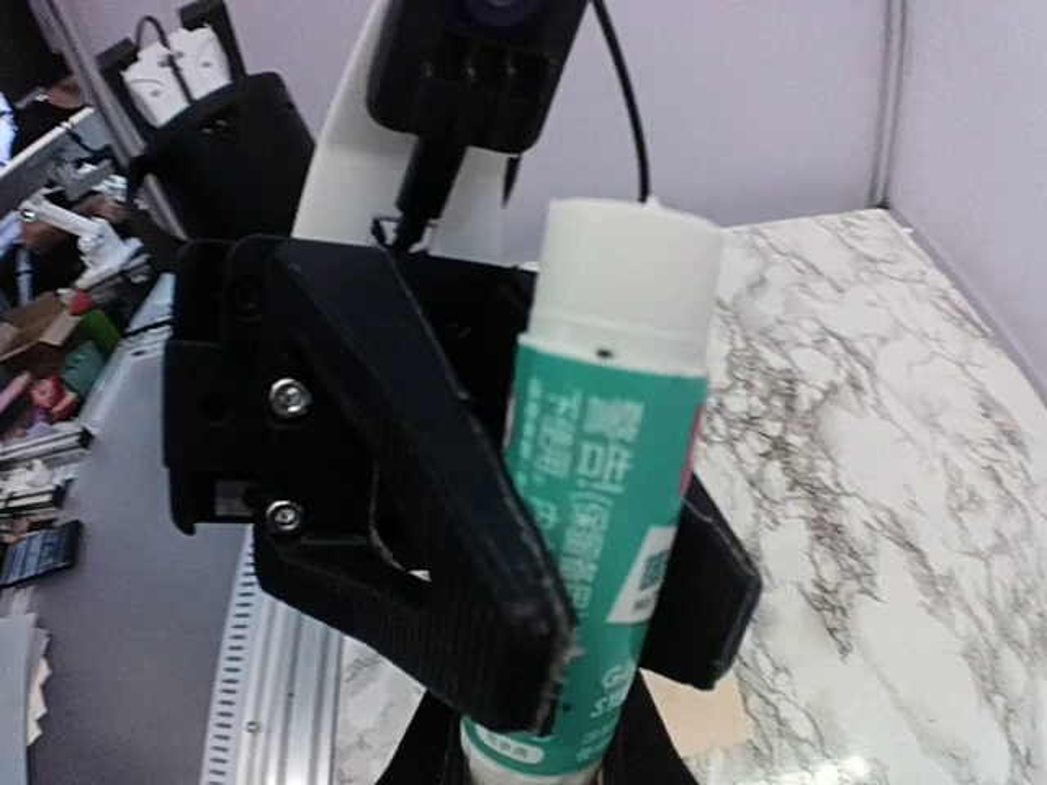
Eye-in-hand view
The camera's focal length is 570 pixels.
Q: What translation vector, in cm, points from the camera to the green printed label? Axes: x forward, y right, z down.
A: (4.8, 0.8, 0.4)
